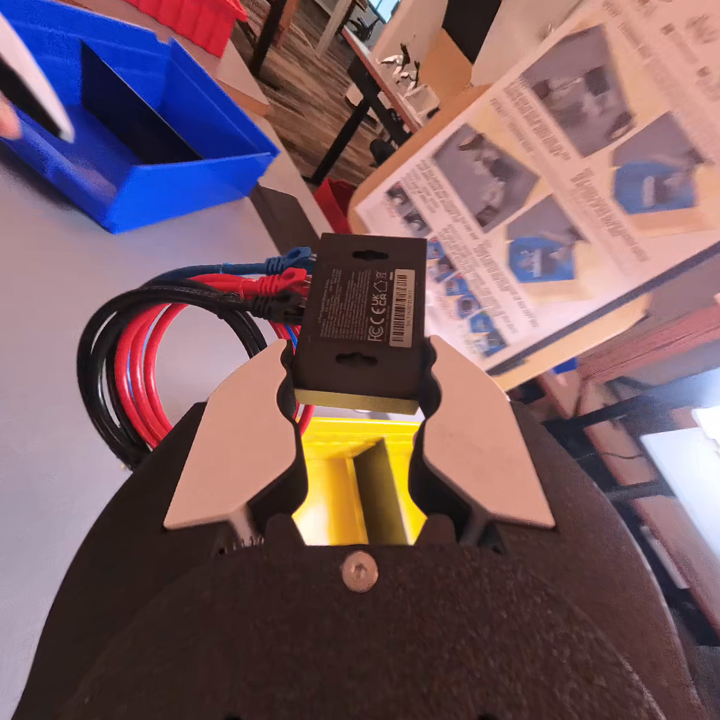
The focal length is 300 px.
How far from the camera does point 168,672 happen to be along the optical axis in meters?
0.04

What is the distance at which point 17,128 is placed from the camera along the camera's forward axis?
163 millimetres

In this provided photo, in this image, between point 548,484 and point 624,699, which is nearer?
point 624,699

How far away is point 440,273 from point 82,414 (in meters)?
0.40

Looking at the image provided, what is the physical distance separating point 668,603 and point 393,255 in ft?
7.18

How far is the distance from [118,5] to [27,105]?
0.70 meters

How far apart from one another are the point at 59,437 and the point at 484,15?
2.15 meters

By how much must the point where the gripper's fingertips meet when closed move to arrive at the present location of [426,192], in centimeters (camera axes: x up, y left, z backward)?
(20.7, -8.7, -24.4)

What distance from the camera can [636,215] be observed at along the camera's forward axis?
0.32 metres

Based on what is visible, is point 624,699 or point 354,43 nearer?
point 624,699

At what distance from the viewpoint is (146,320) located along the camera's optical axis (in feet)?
0.54

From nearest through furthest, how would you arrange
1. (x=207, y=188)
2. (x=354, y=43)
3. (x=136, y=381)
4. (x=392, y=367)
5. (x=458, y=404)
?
(x=458, y=404) < (x=392, y=367) < (x=136, y=381) < (x=207, y=188) < (x=354, y=43)

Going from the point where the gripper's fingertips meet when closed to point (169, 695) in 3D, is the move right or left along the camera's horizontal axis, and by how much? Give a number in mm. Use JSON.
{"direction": "left", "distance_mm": 24}

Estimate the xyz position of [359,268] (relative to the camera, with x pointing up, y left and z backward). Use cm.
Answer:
(4.2, 0.0, -13.9)

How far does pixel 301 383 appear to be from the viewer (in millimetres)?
118

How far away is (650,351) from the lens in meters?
1.98

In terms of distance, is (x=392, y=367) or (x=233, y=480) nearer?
(x=233, y=480)

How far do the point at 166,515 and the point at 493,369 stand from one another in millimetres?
381

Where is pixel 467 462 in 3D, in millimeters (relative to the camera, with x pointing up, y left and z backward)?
(-25, -26, -72)

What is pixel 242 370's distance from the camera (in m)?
0.10

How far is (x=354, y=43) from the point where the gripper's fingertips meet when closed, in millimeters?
2311

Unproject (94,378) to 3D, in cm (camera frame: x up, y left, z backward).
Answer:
(-1.0, 14.1, -16.0)

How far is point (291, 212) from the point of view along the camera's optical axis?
0.63m

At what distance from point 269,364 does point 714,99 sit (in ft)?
1.62

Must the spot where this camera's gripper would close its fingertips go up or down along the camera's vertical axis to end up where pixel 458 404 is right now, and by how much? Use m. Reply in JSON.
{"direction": "down", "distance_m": 0.021}

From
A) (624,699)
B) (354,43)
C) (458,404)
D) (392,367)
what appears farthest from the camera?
(354,43)

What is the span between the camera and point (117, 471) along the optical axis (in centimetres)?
25.3
